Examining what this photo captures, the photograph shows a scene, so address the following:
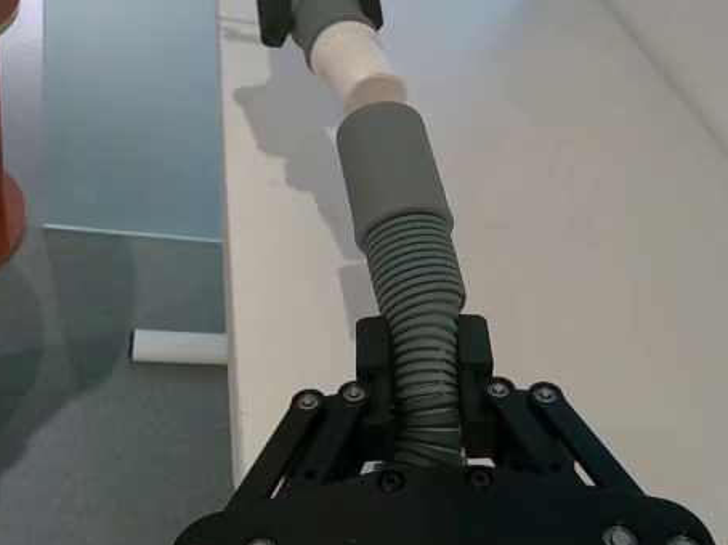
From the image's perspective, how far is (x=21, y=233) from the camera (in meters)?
1.195

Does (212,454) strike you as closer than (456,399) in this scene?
No

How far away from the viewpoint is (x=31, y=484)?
0.964 metres

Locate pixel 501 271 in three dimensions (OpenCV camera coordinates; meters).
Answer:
(0.083, -0.001, 0.376)

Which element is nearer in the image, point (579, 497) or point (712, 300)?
point (579, 497)

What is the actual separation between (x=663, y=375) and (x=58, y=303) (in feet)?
3.508

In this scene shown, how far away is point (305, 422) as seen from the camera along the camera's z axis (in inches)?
5.96

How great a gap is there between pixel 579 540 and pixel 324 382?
0.586 feet

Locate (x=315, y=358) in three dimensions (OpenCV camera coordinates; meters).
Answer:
(-0.022, 0.038, 0.286)

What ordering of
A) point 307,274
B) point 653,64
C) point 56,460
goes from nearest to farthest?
point 307,274 < point 653,64 < point 56,460

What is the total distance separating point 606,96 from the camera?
1.924 ft

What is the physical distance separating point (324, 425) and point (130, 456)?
38.62 inches

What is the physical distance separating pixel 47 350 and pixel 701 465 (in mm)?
1051

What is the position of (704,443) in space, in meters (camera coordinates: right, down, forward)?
(0.185, 0.093, 0.334)

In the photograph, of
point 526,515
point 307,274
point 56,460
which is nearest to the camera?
point 526,515

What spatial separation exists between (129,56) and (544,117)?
0.708 meters

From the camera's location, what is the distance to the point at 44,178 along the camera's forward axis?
1.148 metres

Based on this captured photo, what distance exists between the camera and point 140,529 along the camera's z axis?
966mm

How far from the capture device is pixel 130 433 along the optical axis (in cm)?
104.8

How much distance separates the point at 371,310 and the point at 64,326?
972 millimetres

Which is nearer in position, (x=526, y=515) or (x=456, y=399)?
(x=526, y=515)

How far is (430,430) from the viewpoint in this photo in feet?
0.524

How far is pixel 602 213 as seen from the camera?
452 millimetres
